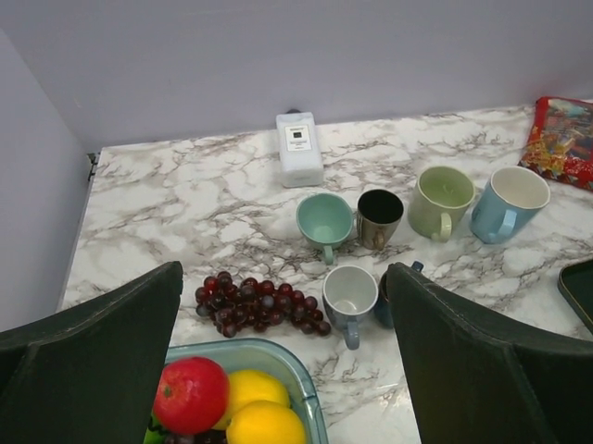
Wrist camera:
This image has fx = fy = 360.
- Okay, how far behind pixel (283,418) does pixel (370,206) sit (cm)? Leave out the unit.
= 20.2
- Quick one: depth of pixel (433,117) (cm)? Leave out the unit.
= 78.6
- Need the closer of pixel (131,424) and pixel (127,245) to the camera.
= pixel (131,424)
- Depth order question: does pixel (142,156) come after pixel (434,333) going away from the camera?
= yes
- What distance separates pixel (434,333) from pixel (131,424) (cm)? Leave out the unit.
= 9.1
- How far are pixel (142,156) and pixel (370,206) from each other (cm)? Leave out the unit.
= 46.6
